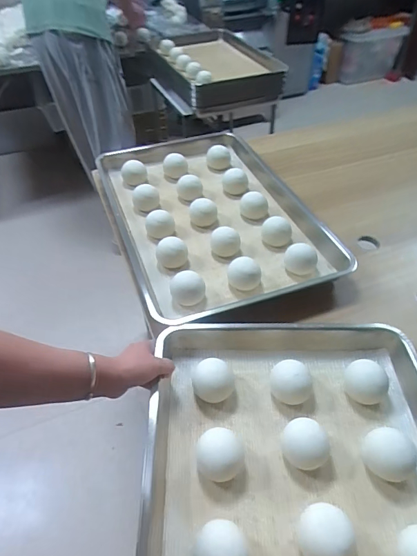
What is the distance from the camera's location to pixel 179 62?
5.259ft

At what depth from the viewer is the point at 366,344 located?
2.005 ft

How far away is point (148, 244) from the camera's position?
81.1 centimetres

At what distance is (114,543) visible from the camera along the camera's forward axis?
1125 millimetres

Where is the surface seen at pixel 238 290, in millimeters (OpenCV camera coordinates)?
(55, 23, 708)

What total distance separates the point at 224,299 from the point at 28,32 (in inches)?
62.60

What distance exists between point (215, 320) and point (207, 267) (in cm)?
18.1

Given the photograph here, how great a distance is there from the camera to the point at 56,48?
1458mm

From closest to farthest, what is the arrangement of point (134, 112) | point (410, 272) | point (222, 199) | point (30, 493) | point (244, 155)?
point (410, 272) → point (222, 199) → point (244, 155) → point (30, 493) → point (134, 112)

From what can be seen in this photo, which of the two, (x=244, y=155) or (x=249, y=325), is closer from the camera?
(x=249, y=325)

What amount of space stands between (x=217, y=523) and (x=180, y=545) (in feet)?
0.183

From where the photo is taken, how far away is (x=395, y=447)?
0.489 meters

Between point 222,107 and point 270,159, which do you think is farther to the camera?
point 222,107

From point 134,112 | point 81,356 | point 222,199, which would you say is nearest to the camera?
point 81,356

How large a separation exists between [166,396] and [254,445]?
0.145 meters

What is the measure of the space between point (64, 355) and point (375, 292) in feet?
1.805

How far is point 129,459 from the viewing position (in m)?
1.254

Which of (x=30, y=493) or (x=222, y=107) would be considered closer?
(x=30, y=493)

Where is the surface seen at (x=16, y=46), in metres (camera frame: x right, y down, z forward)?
(-0.877, -1.060, 1.767)

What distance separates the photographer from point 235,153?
104.2cm

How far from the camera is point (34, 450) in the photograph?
4.032ft

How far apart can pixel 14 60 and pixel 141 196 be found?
4.073 ft

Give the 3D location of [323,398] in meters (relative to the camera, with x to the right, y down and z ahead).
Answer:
(0.165, 0.173, 0.556)
